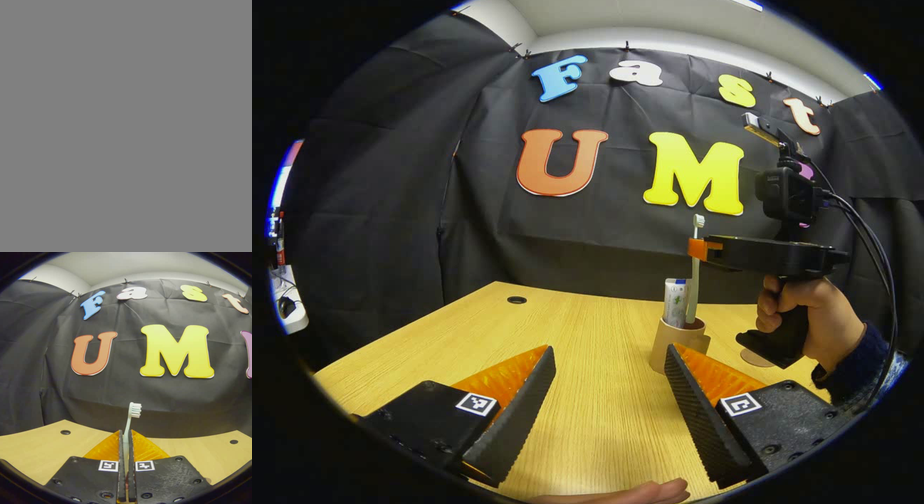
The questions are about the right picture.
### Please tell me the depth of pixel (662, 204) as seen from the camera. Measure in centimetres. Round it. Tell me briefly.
From the lens, pixel (662, 204) is about 71 cm away.

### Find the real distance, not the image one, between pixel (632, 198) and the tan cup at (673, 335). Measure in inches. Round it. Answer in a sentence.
Measured in 3D, the distance from pixel (632, 198) to the tan cup at (673, 335) is 22 in.

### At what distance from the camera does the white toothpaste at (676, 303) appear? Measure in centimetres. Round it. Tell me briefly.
The depth of the white toothpaste at (676, 303) is 33 cm.

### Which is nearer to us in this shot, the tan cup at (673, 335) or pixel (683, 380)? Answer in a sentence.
Between pixel (683, 380) and the tan cup at (673, 335), the nearer to the camera turns out to be pixel (683, 380).

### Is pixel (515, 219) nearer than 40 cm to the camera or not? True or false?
false

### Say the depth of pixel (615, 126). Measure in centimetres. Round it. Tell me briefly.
Pixel (615, 126) has a depth from the camera of 73 cm.

